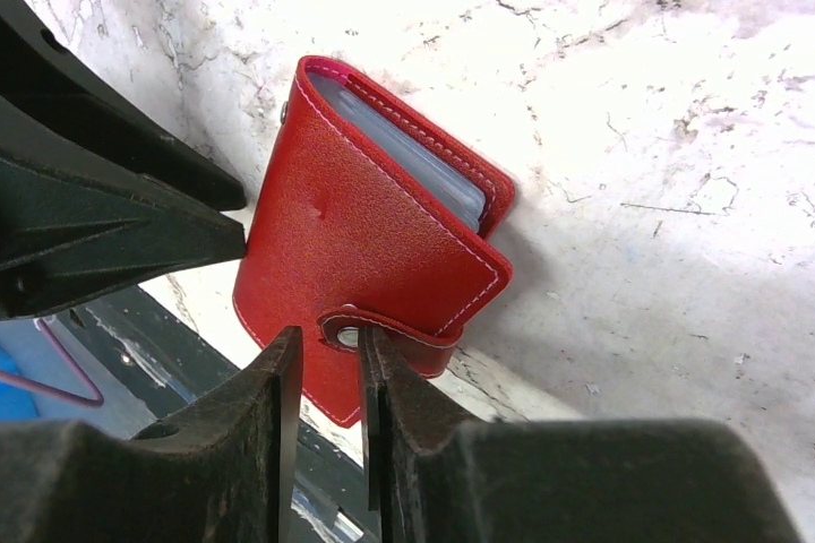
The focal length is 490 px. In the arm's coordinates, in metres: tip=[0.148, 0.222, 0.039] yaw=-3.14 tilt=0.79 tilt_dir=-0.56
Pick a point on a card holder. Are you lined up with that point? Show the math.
Card holder: at (382, 208)
Where the gripper would land, going straight down: (343, 327)
Error right in the image ≈ 0.011 m
Error up in the image ≈ 0.040 m
Image right, in the arm's axes = (cos(yaw), sin(yaw)) = (cos(-3.14), sin(-3.14)) = (-1.000, -0.002)
Image up, in the arm's axes = (-sin(yaw), cos(yaw)) = (0.002, -1.000)
Move = error right · image right + error up · image up = 0.011 · (-1.000, -0.002) + 0.040 · (0.002, -1.000) = (-0.011, -0.040) m
Goal = tip + move = (0.148, 0.222) + (-0.011, -0.040) = (0.137, 0.182) m
Distance to move = √((-0.011)² + (-0.040)²) = 0.041 m
Lined up (within 0.02 m)? 0.041 ≥ 0.02, so no
